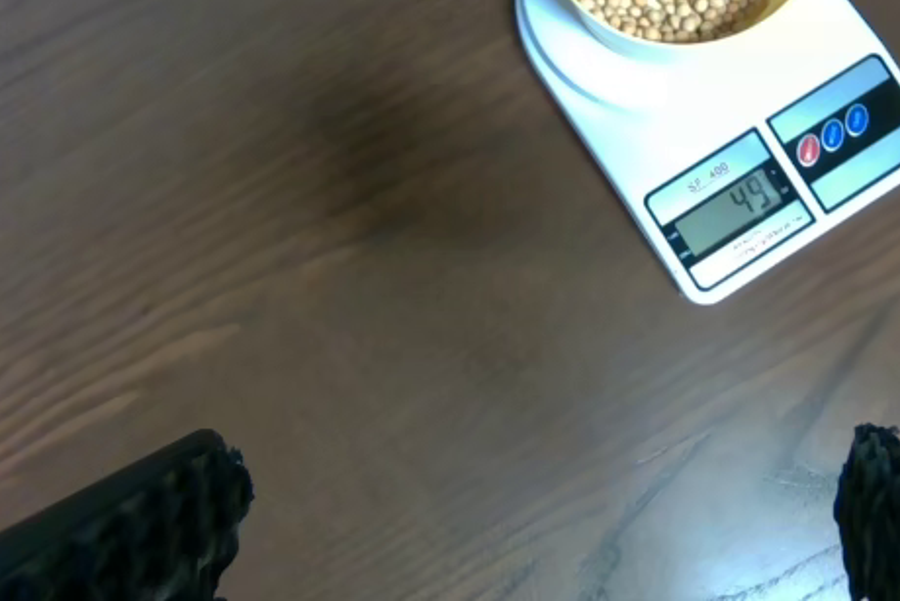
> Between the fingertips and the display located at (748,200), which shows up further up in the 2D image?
The display located at (748,200)
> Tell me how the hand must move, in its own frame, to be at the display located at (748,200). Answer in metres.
Right: 0.099 m, down: 0.043 m and forward: 0.220 m
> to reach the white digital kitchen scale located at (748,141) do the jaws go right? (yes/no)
Yes
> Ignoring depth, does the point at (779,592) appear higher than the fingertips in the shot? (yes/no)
No
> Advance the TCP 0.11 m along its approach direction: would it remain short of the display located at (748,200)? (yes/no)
Yes
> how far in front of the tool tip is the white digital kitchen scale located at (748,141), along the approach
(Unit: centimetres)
23.3 cm
